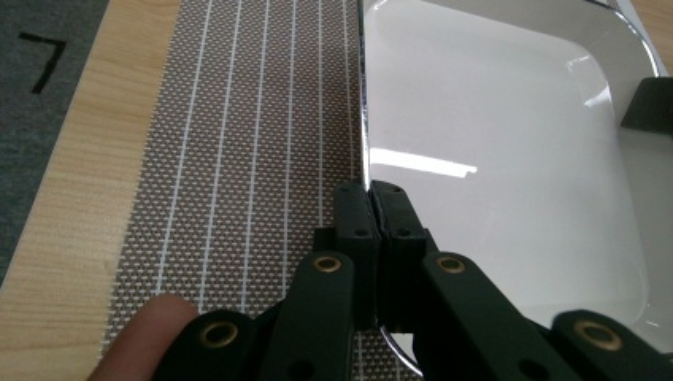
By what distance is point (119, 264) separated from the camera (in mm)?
106

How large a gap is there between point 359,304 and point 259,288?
0.047 meters

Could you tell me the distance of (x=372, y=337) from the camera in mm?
111

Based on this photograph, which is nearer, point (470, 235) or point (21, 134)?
point (470, 235)

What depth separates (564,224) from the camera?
14.8cm

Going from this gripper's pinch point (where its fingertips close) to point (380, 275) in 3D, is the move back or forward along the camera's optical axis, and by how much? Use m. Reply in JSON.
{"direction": "back", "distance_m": 0.032}

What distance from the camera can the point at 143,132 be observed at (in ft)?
0.407

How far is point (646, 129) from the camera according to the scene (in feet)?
0.523

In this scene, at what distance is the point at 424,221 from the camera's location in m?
0.123

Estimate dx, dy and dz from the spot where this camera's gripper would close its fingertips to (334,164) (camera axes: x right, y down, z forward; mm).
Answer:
(-11, -18, 24)

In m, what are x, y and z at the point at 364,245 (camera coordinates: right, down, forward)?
(0.006, 0.012, 0.076)

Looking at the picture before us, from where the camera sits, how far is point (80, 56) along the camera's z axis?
32.43 inches

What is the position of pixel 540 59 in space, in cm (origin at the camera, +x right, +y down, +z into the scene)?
(10.7, -6.9, 18.0)

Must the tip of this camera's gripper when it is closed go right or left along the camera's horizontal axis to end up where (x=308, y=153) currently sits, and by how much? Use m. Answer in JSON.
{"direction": "left", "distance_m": 0.021}

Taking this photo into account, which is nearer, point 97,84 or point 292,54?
point 97,84

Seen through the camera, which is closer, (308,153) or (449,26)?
(308,153)

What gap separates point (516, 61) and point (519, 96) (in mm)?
21

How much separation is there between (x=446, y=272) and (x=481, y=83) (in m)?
0.128

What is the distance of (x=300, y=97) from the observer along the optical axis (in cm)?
14.6

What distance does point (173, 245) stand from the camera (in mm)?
111

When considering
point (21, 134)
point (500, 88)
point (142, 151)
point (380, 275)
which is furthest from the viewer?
point (21, 134)

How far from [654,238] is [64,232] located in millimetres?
225

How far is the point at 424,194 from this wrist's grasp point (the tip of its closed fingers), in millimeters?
28

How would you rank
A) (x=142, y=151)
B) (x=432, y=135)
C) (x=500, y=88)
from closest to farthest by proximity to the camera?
(x=142, y=151)
(x=432, y=135)
(x=500, y=88)

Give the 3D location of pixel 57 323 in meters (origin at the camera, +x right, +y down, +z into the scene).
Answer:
(-0.079, 0.037, 0.097)

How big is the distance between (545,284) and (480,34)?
0.124 metres
